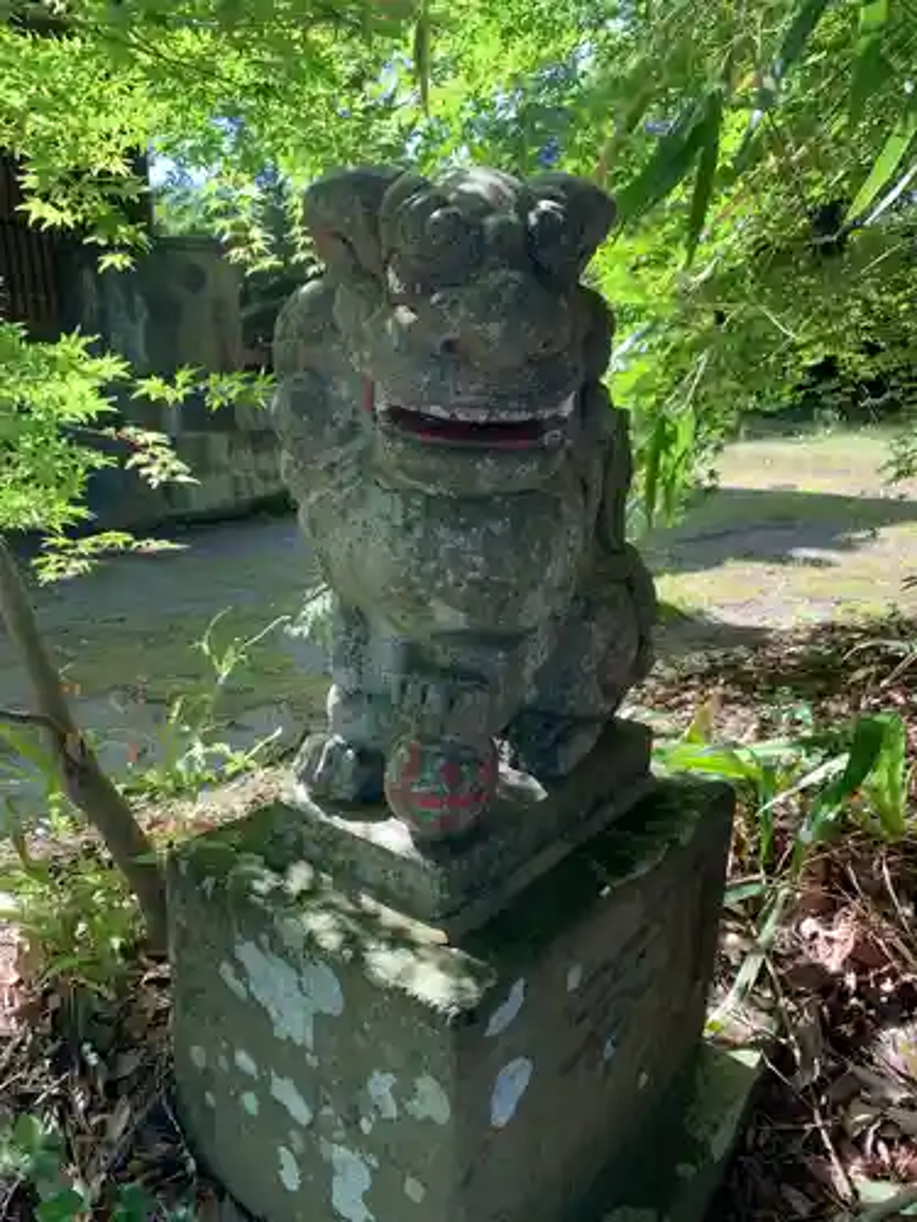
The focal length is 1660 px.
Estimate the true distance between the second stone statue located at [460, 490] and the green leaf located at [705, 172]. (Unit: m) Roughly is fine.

approximately 0.46m

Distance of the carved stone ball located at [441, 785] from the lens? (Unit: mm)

approximately 1473mm

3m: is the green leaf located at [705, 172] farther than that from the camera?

no

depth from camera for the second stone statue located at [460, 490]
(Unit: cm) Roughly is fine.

approximately 141cm

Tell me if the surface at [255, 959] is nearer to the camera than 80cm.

no

